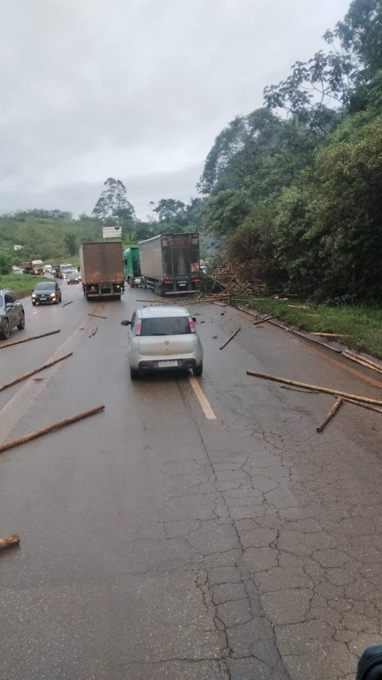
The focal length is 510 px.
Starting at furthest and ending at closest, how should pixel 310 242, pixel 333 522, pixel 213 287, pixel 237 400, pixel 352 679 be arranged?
pixel 213 287, pixel 310 242, pixel 237 400, pixel 333 522, pixel 352 679

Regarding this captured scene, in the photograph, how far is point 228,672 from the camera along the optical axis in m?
2.96

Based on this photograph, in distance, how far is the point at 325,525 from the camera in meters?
4.61

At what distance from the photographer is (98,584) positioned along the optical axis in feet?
12.5

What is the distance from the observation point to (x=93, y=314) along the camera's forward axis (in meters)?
25.2

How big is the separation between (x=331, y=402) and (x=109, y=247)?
26572mm

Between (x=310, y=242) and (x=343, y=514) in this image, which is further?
(x=310, y=242)

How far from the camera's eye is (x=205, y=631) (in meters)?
3.30

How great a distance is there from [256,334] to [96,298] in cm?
2176

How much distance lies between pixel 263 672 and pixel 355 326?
39.8 feet

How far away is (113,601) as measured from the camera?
361cm

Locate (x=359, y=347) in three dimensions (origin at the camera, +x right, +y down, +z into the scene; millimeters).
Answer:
(4022, 182, 12164)

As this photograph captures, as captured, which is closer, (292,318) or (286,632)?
(286,632)

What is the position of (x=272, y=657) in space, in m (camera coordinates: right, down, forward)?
(0.49, 1.92, 3.07)

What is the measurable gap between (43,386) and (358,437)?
631cm

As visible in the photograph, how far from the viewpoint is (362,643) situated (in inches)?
124

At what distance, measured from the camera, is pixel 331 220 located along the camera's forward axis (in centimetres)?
1688

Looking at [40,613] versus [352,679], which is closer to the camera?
[352,679]

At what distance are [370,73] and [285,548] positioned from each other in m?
37.0

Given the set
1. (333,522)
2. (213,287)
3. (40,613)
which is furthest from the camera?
(213,287)

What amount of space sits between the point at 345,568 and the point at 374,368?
7.33 metres

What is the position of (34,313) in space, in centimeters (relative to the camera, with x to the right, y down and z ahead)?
(-864, -149, 2812)

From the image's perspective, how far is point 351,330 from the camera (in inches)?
543
